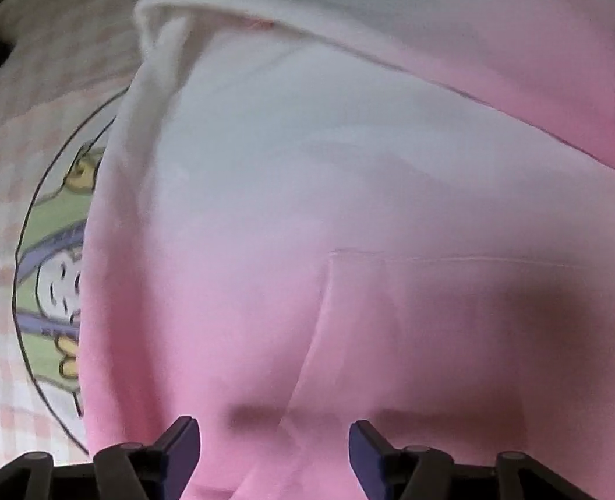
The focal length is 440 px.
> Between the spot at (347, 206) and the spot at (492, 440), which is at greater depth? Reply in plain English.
Probably the spot at (347, 206).
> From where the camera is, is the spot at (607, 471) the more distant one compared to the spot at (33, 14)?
nope
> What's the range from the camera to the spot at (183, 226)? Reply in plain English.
About 22.1 cm.
